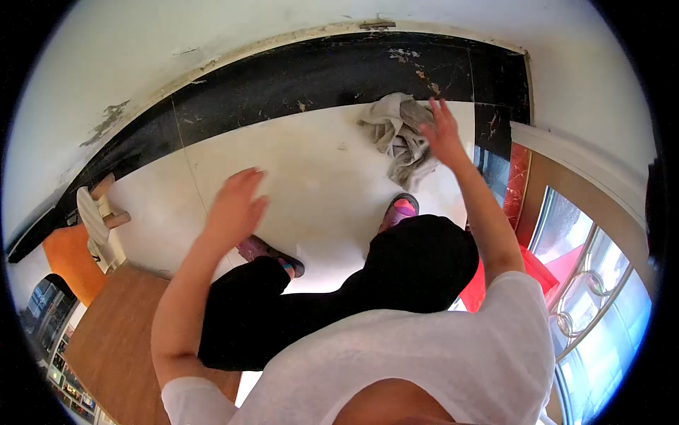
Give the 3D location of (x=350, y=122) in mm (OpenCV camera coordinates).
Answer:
(43, -210, 469)

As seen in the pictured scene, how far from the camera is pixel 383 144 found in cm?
44.7

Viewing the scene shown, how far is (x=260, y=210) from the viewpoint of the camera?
1.019 ft

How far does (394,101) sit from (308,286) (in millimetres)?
528

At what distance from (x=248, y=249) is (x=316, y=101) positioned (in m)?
0.454

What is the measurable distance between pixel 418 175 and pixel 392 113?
0.171 m

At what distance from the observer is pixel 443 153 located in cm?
36.3

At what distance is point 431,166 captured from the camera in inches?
19.06

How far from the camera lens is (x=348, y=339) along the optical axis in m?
0.227

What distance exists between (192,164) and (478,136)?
32.01 inches

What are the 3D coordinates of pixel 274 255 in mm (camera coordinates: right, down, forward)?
(-175, 127, 632)

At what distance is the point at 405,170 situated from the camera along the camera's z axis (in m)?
0.513

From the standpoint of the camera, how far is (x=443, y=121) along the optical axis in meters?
0.359

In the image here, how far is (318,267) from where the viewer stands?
68.0 cm

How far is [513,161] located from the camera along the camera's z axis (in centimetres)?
48.0

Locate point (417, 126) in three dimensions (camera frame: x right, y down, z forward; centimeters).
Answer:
(18.6, -18.7, 41.7)

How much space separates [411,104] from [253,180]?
382 mm
